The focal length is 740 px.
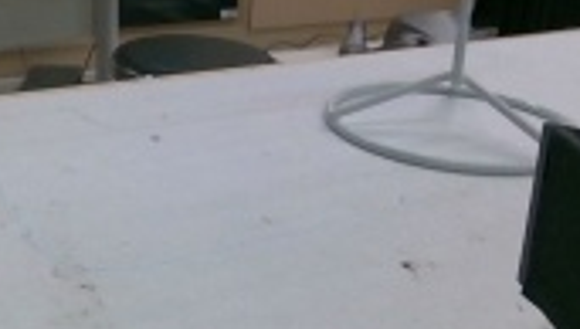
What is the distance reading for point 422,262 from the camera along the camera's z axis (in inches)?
11.20

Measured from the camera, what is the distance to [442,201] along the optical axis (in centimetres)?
33.5

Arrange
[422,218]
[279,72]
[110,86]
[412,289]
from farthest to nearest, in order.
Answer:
1. [279,72]
2. [110,86]
3. [422,218]
4. [412,289]

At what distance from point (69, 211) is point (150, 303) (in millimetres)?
73

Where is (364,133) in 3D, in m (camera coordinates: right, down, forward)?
(0.039, -0.017, 0.411)

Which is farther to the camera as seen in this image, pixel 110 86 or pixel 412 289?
pixel 110 86

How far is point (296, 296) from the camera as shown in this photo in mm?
254

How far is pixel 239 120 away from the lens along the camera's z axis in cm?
41.4

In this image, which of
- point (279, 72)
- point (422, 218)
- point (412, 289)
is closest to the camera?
point (412, 289)

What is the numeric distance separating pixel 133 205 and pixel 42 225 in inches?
1.59

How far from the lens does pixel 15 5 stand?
6.120 ft

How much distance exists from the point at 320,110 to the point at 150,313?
0.231 m

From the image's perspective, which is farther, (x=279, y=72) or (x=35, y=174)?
(x=279, y=72)

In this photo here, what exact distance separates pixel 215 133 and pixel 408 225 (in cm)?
12.6

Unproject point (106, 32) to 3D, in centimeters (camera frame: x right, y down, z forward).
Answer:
(-51.7, -37.3, 201.4)

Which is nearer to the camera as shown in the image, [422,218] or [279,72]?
[422,218]

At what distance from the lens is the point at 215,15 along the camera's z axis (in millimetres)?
3046

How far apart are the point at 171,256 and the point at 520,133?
0.240 m

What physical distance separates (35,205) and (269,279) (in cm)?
10.6

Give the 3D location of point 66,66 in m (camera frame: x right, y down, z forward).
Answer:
(-0.814, -0.357, 2.582)

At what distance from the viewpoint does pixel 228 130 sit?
397 mm

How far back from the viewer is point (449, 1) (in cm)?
361.6

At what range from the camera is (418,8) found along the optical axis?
3541 mm
